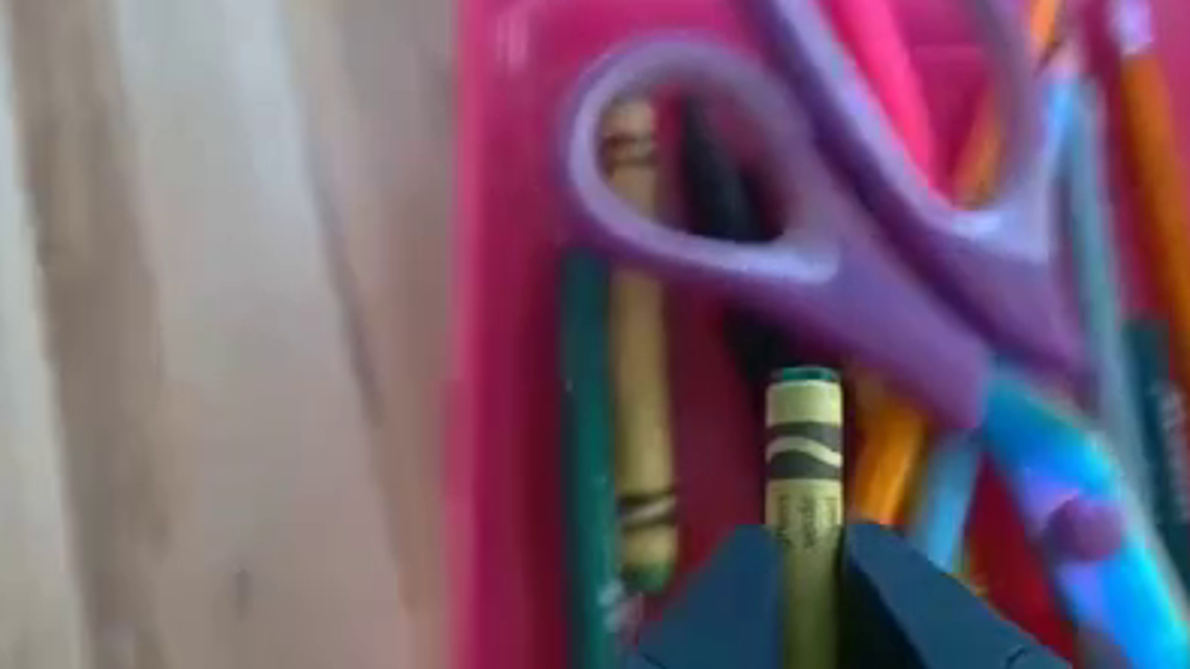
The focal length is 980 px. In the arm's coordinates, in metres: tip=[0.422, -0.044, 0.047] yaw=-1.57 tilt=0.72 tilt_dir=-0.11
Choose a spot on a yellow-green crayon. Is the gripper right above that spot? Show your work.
Yellow-green crayon: at (805, 574)
Spot straight below the gripper: (744, 619)
Gap right in the picture ~ -0.002 m
Gap up in the picture ~ -0.004 m
Picture right, in the arm's axes = (cos(yaw), sin(yaw)) = (cos(-1.57), sin(-1.57)) = (0.001, -1.000)
Picture up, in the arm's axes = (-sin(yaw), cos(yaw)) = (1.000, 0.001)
Move = gap right * picture right + gap up * picture up = -0.002 * (0.001, -1.000) + (-0.004) * (1.000, 0.001) = (-0.004, 0.002) m
Target = tip + move = (0.422, -0.044) + (-0.004, 0.002) = (0.418, -0.042) m
Distance to move = sqrt((-0.004)**2 + 0.002**2) = 0.004 m
Lined up (within 0.02 m)? 0.004 < 0.02, so yes
